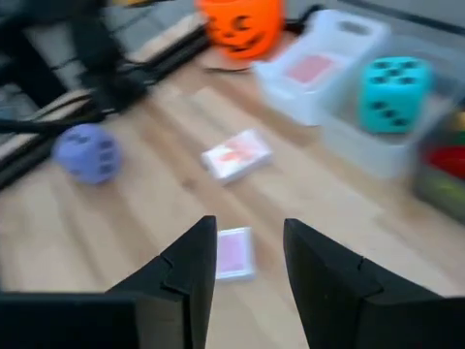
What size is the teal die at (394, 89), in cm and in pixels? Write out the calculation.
Actual size ~ 10.5 cm
Opposite edges: (394, 57), (394, 132)
Apparent size = 132 - 57 = 75 px
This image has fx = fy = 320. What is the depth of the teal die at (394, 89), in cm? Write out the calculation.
Depth = focal length * actual size / apparent size = 320 * 10.5 / 75 = 44.8 cm
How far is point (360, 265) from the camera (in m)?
0.071
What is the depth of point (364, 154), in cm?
42.1
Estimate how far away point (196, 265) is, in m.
0.070
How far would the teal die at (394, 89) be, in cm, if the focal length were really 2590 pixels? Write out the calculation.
Depth = focal length * actual size / apparent size = 2590 * 10.5 / 75 = 362.6 cm
